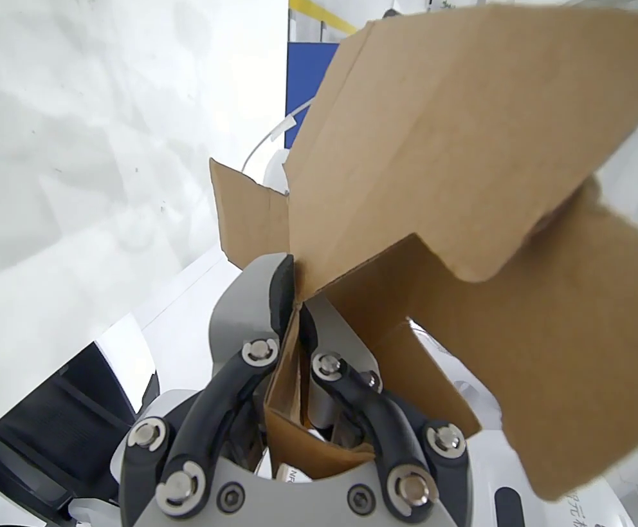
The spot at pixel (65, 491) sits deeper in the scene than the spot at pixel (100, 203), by 36.4 centimeters.
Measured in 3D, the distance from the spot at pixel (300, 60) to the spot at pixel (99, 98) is 96.4 centimeters.
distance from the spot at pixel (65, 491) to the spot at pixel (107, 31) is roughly 95.4 centimeters
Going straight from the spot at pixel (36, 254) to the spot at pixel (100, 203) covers 7.1 centimeters.
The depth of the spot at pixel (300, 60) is 104.2 centimeters.
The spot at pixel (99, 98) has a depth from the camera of 24.7 centimeters.
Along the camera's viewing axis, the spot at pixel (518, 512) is 27.7 centimeters out.
